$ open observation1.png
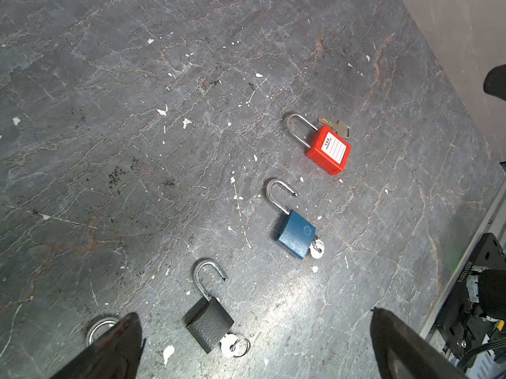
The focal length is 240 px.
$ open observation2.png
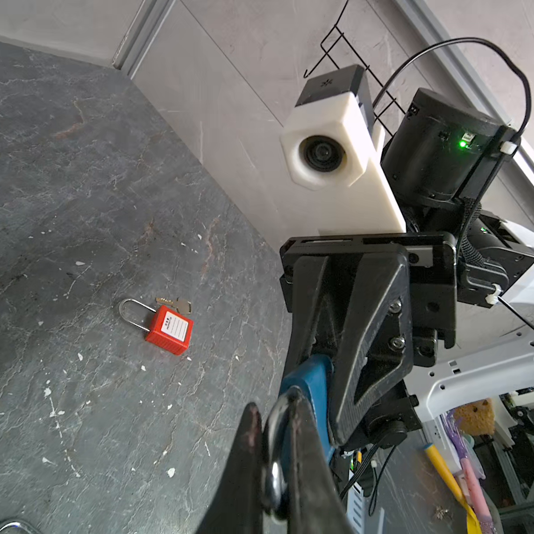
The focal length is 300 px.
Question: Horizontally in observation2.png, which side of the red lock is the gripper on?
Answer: Right.

